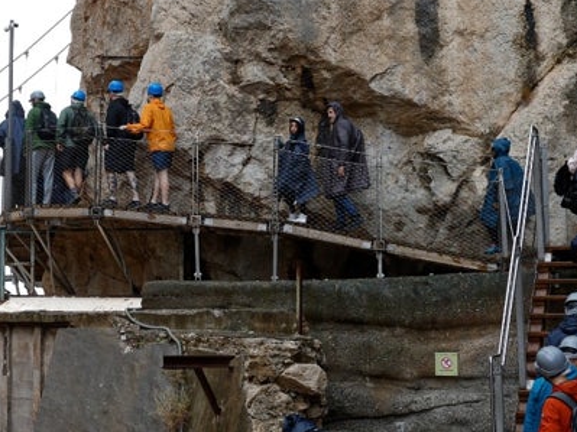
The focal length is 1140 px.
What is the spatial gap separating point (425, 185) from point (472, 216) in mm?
958

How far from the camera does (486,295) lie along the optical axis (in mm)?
12354

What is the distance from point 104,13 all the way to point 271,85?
4.24m

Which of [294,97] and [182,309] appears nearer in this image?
[182,309]

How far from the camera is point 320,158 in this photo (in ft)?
52.7

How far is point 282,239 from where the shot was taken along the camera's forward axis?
685 inches

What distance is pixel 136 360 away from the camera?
41.2 ft

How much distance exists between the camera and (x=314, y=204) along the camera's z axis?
16.3 meters

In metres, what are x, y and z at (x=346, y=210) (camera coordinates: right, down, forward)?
(0.81, -0.08, 15.92)

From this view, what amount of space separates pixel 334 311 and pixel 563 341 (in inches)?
196

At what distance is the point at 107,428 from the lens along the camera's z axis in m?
12.4

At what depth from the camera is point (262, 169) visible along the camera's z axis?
18.0 m

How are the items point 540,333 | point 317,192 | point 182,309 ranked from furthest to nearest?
1. point 317,192
2. point 182,309
3. point 540,333

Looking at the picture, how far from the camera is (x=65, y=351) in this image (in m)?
13.3

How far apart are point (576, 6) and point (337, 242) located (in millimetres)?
5375

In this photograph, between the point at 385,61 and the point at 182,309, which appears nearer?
the point at 182,309

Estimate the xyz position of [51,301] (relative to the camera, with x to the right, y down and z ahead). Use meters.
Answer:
(-3.28, 1.18, 15.85)

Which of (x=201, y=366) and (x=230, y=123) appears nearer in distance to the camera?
(x=201, y=366)

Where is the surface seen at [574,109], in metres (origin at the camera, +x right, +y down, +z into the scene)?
(4.29, -1.60, 17.04)

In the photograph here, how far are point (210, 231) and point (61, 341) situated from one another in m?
4.82

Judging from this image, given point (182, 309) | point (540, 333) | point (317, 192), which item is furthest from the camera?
point (317, 192)

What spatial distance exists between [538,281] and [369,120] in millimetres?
7320

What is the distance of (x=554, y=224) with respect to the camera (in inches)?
652
